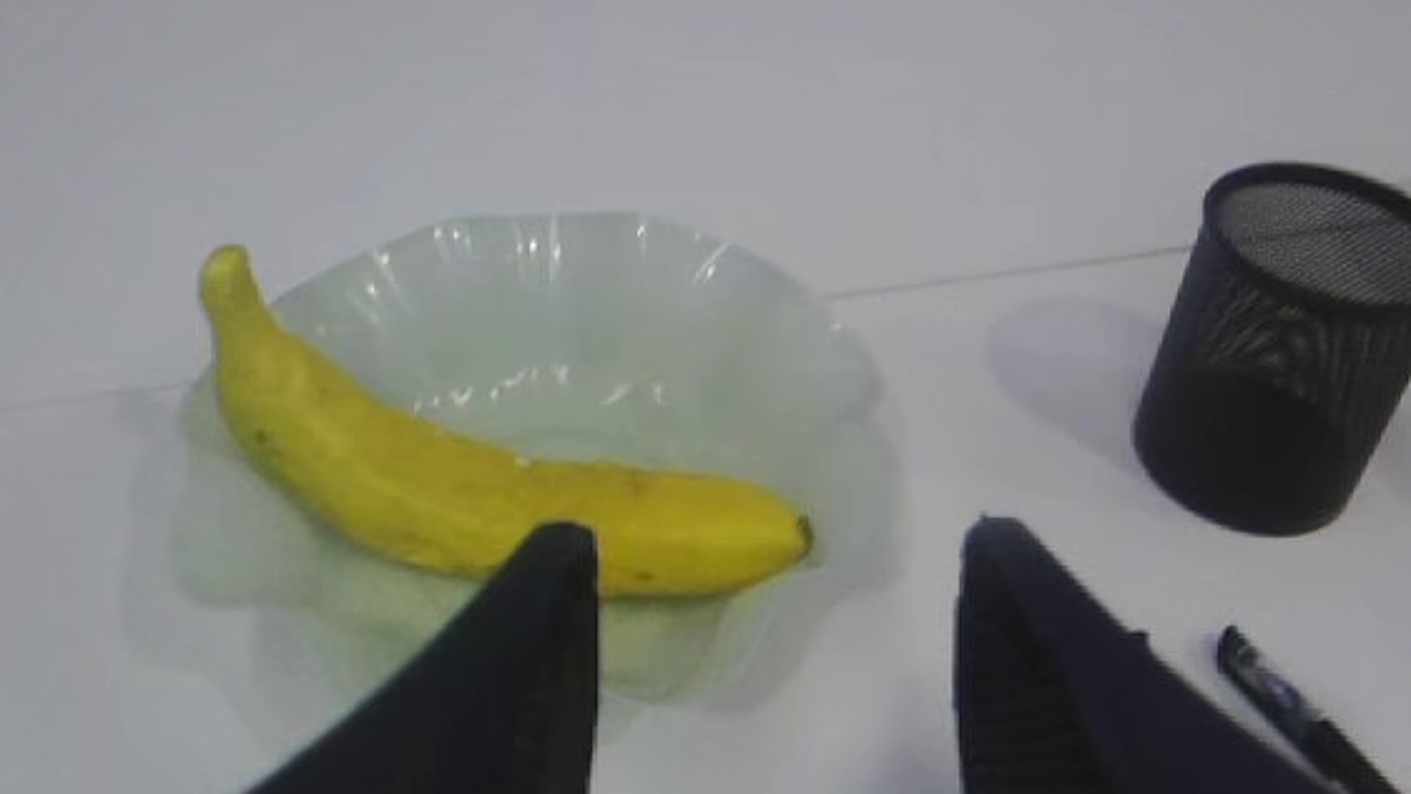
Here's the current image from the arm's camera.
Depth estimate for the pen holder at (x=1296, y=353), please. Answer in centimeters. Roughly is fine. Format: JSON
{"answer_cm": 40}
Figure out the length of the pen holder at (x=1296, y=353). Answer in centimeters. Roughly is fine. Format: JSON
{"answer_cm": 13}
